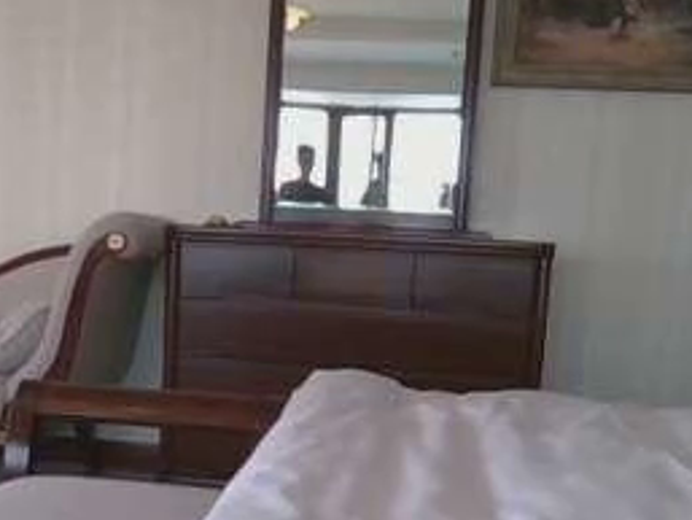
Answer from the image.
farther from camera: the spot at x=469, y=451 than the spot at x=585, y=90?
no
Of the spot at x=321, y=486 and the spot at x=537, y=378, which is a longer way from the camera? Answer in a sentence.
In this photo, of the spot at x=321, y=486 and the spot at x=537, y=378, the more distant one is the spot at x=537, y=378.
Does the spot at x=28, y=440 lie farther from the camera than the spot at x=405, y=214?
no
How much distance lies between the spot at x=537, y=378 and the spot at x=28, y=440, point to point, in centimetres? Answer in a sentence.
The straight-line distance between the spot at x=537, y=378 and the spot at x=28, y=440 is 184 centimeters.
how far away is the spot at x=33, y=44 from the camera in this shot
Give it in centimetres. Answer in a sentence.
In camera coordinates, the spot at x=33, y=44 has a depth of 375 centimeters.
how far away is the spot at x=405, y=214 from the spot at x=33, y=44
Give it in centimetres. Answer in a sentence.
Measured in 3D, the distance from the spot at x=33, y=44 to the spot at x=405, y=214 is 141 centimeters.
